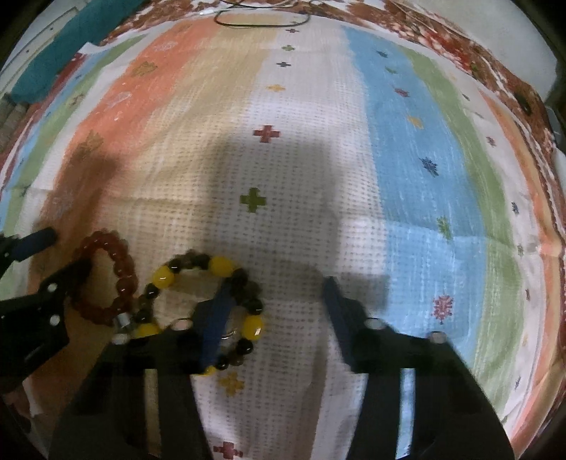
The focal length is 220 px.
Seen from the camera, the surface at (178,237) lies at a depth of 5 inches.
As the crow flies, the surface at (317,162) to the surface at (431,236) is 4 inches.
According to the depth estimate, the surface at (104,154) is 6 inches from the camera.
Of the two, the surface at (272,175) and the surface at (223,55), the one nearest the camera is the surface at (272,175).
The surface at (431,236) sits 5 inches from the camera.
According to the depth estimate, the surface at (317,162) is 6 inches from the camera.
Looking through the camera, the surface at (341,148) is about 6 inches away.
